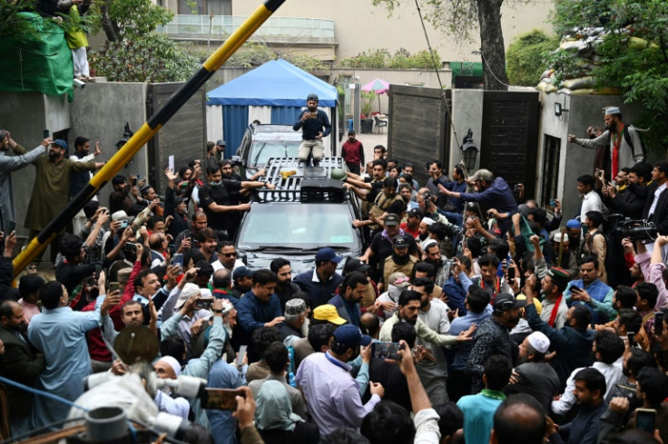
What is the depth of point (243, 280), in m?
7.824
